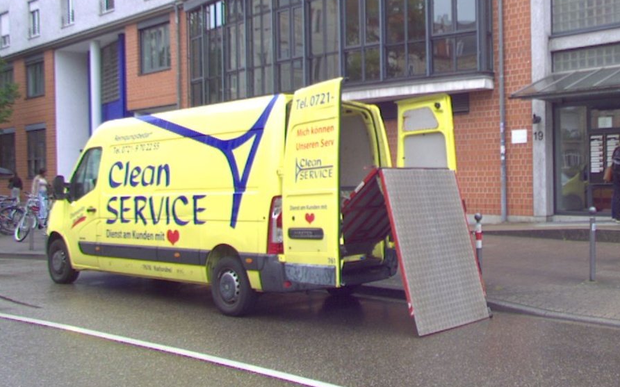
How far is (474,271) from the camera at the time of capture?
7.35 metres

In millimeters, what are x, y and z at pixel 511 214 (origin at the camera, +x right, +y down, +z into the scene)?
(4616, 461, 15377)

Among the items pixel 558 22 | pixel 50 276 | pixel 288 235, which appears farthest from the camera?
pixel 558 22

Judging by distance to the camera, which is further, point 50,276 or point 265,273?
point 50,276

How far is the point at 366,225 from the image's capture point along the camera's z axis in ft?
25.9

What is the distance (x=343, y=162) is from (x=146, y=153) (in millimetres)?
3564

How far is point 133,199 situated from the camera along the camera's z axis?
31.4ft

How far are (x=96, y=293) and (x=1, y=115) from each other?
995 inches

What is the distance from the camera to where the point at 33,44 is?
3512cm

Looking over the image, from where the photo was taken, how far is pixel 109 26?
96.8 feet

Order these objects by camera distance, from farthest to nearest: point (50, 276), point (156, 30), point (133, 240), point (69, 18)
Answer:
1. point (69, 18)
2. point (156, 30)
3. point (50, 276)
4. point (133, 240)

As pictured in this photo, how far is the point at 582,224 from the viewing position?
527 inches

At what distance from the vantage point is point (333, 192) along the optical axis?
6695mm

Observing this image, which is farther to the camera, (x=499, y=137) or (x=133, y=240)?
(x=499, y=137)

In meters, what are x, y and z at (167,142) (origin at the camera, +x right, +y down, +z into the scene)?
(-1.76, -0.64, 9.12)

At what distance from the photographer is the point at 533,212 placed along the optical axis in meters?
15.0

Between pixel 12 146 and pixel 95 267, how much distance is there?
1158 inches

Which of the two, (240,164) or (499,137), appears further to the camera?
(499,137)

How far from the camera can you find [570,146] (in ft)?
51.2

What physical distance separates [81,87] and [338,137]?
30.1 metres

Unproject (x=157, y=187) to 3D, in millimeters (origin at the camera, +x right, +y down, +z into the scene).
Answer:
(-1877, -84, 9136)

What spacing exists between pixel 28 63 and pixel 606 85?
30.0m

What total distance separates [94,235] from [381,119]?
14.6ft
